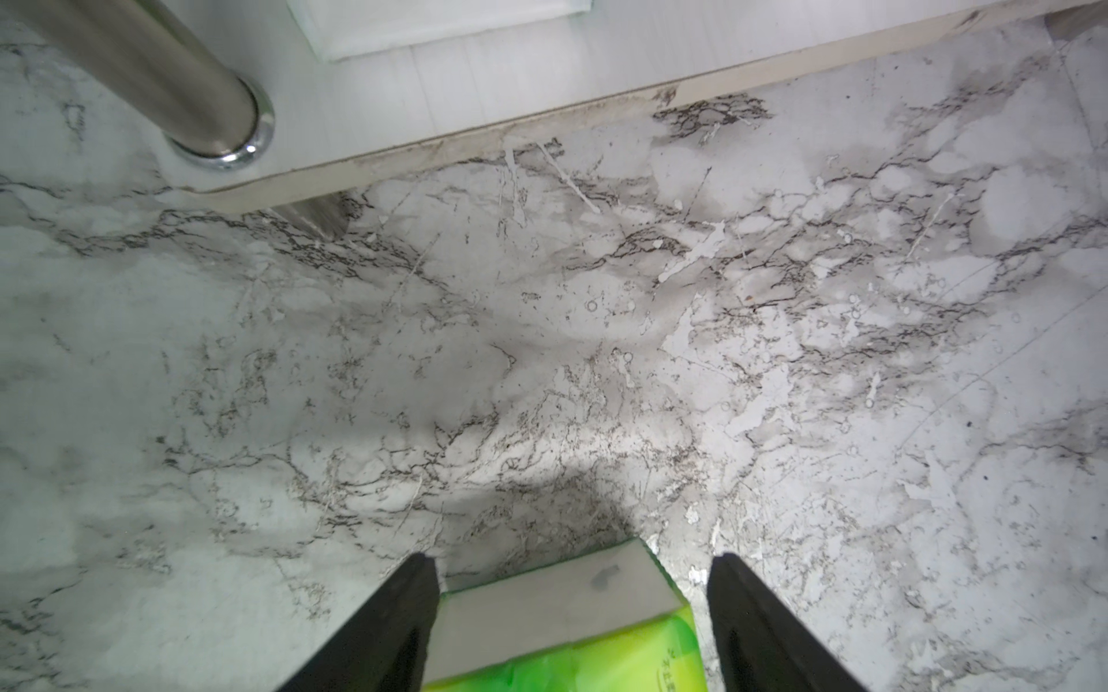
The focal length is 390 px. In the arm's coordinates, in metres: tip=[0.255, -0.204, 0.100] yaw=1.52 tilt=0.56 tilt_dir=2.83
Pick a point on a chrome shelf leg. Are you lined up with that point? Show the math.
Chrome shelf leg: pixel (180, 90)
Where the gripper would land: (535, 477)
Offset right in the image ≈ -0.095 m
Offset up in the image ≈ 0.111 m
Image right, in the arm's axes = (cos(yaw), sin(yaw)) = (cos(1.52), sin(1.52)) = (0.051, 0.999)
Image up, in the arm's axes = (-sin(yaw), cos(yaw)) = (-0.999, 0.051)
Move = offset right * image right + offset up * image up = -0.095 * (0.051, 0.999) + 0.111 * (-0.999, 0.051) = (-0.116, -0.089) m
Target = tip + move = (0.255, -0.204) + (-0.116, -0.089) = (0.139, -0.293) m
Distance to move = sqrt((-0.116)^2 + (-0.089)^2) = 0.146 m
Lined up (within 0.02 m)? 0.146 >= 0.02, so no
